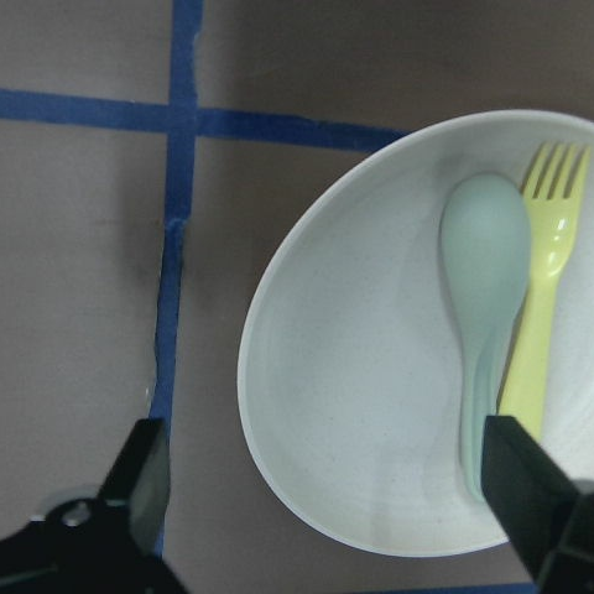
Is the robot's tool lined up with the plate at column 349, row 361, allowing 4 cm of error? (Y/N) Y
